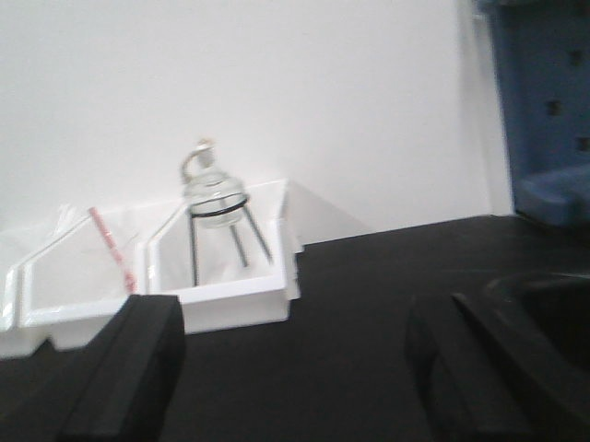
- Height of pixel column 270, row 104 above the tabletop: 220 millimeters
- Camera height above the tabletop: 293 millimeters
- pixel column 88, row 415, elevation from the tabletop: 245 millimeters
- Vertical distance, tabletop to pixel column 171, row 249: 87 millimeters
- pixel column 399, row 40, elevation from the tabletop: 274 millimeters
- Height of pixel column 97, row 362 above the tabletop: 246 millimeters
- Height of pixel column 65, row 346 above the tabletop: 0 millimeters
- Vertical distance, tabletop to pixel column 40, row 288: 73 millimeters
